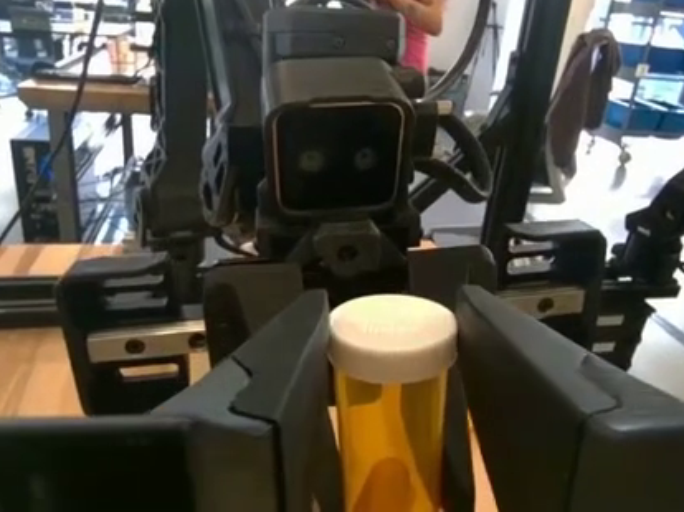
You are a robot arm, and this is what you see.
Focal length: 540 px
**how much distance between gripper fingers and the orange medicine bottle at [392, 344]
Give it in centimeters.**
Approx. 1.6 centimeters

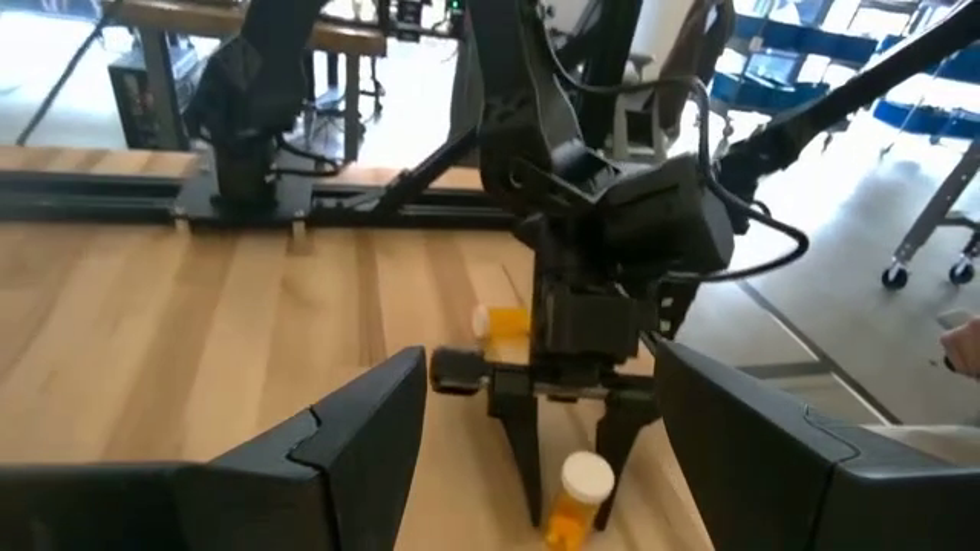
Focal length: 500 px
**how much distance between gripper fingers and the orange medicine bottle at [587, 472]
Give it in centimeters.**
Approx. 17.2 centimeters

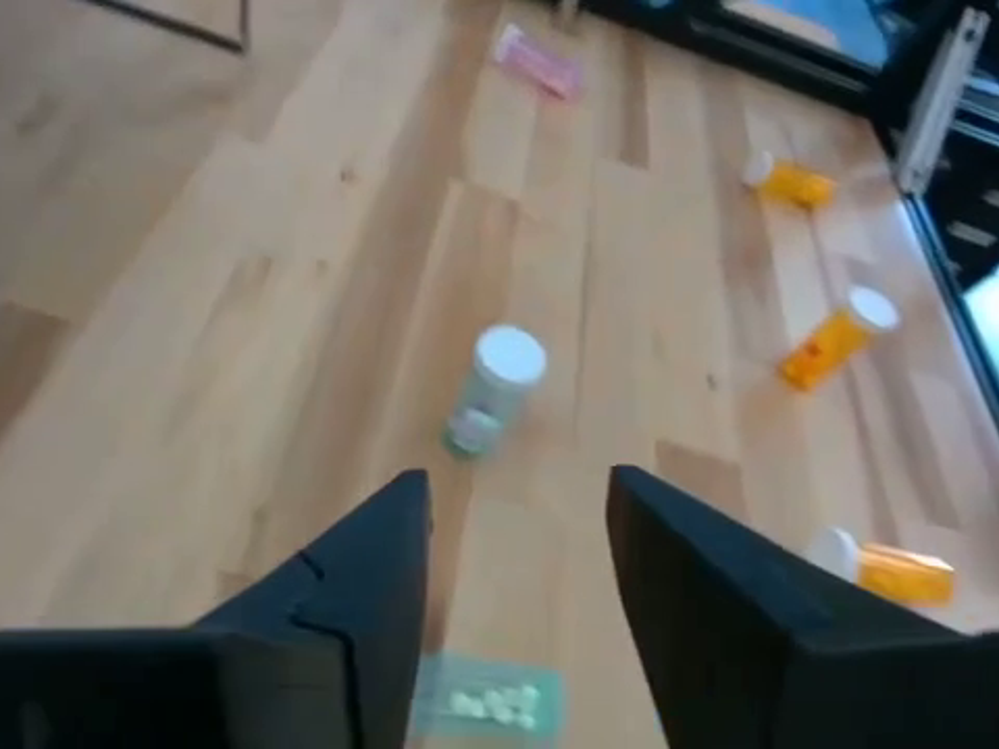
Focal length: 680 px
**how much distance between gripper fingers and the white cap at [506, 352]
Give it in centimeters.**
Approx. 14.8 centimeters

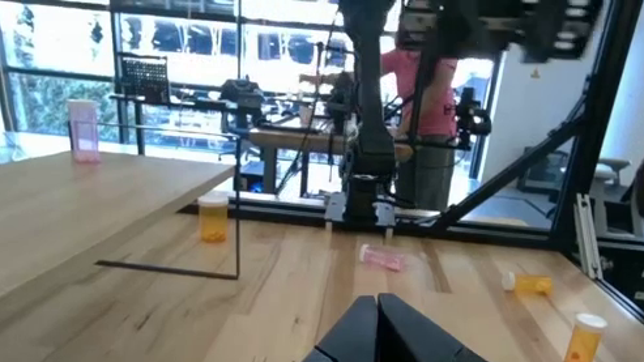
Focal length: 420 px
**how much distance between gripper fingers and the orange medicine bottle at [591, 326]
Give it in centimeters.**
Approx. 35.5 centimeters

